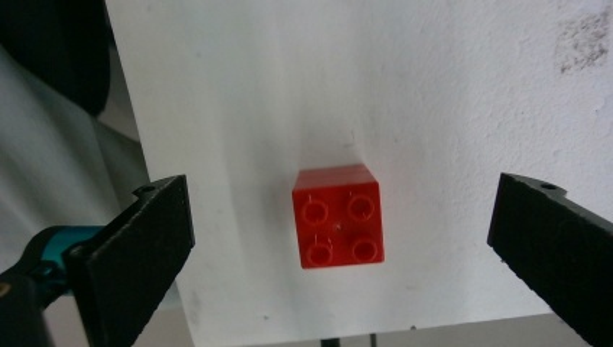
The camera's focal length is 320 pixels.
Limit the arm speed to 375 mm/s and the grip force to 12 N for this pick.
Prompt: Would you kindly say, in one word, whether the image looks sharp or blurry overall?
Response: Blurry

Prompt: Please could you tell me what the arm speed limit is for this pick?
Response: The arm speed limit is 375 mm/s.

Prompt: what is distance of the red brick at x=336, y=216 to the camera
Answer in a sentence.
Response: The camera is separated from the red brick at x=336, y=216 by 0.112 m.

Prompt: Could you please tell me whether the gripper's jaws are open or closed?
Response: Open, holding nothing

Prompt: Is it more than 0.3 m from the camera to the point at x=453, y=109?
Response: no

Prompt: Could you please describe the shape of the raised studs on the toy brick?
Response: The studs are round.

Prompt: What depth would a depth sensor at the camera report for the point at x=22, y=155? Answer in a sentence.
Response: The point at x=22, y=155 has a depth from the camera of 0.226 m.

